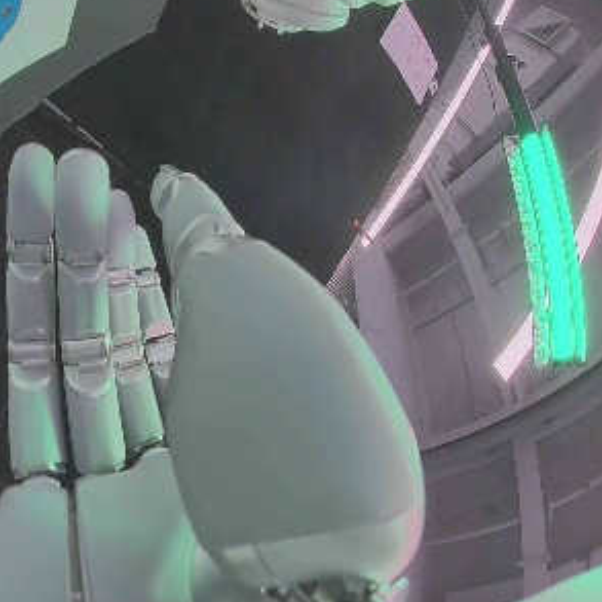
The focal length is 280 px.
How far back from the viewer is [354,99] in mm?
1018

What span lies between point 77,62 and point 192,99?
2.014 ft

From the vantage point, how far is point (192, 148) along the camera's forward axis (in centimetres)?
88.2

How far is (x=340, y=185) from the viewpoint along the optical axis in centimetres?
115.9

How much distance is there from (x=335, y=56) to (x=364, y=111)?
21.8 cm

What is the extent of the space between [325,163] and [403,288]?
2.233 m

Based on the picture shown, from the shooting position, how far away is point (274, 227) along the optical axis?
112.7cm

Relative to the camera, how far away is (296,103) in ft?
3.111

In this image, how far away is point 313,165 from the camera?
3.535 feet

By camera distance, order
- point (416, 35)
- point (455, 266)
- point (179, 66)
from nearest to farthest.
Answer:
point (179, 66)
point (416, 35)
point (455, 266)

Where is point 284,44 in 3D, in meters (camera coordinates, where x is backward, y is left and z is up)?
(-0.836, 0.013, 0.732)

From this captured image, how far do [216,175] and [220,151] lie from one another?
77 mm

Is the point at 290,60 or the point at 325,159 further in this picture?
the point at 325,159

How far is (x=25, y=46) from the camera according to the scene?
0.435ft

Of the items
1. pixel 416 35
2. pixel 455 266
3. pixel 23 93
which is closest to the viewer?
pixel 23 93

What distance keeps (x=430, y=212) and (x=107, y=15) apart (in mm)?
3130

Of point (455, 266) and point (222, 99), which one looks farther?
point (455, 266)

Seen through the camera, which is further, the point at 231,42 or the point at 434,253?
the point at 434,253

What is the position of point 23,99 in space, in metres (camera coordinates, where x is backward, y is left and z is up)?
(-0.176, 0.312, 0.196)

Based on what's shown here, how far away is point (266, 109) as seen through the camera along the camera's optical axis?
0.919 metres

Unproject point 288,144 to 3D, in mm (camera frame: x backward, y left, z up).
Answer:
(-1006, 29, 477)

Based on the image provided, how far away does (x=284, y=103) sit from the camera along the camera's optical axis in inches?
36.70

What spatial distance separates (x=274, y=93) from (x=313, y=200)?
15.04 inches
